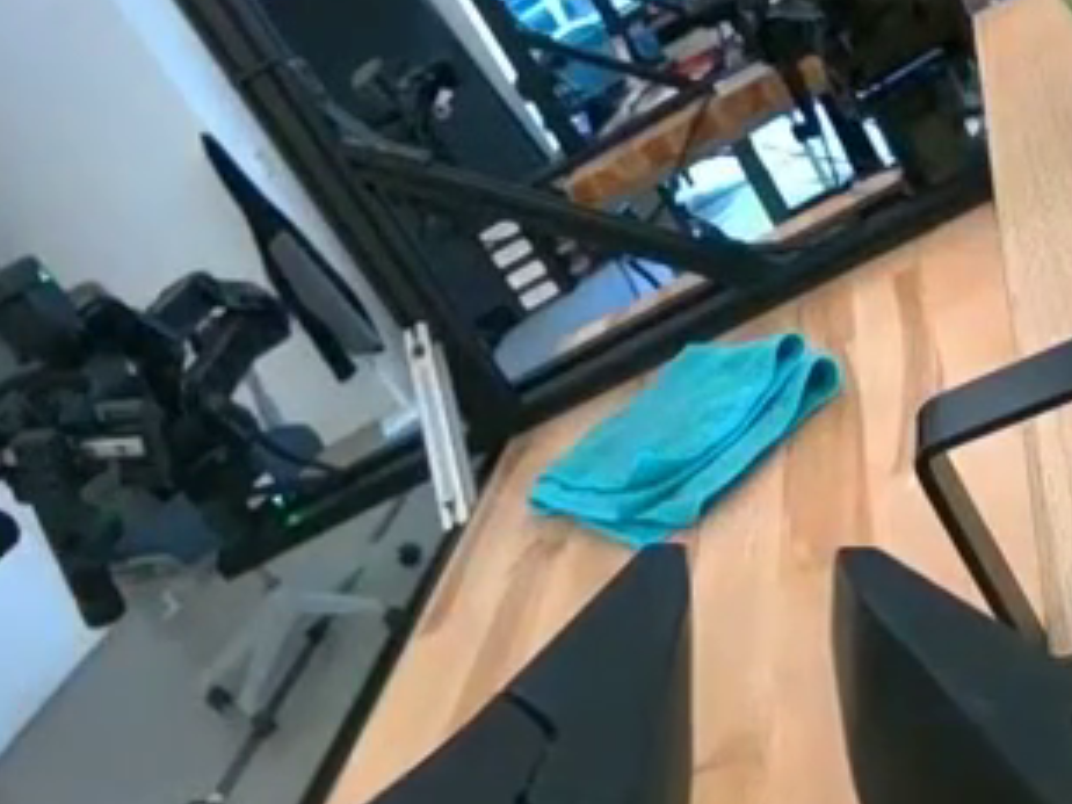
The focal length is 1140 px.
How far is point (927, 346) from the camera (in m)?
0.588
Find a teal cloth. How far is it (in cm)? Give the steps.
Pixel: (642, 475)
Edge pixels: (587, 525), (802, 337)
Apparent size = √((802 - 587)² + (525 - 337)²) = 286 px
Actual size ≈ 15.7 cm
Distance from the camera = focal length · actual size / apparent size = 1140 · 15.7 / 286 = 62.6 cm
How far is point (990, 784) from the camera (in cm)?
7.2
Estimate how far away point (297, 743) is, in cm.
264.5
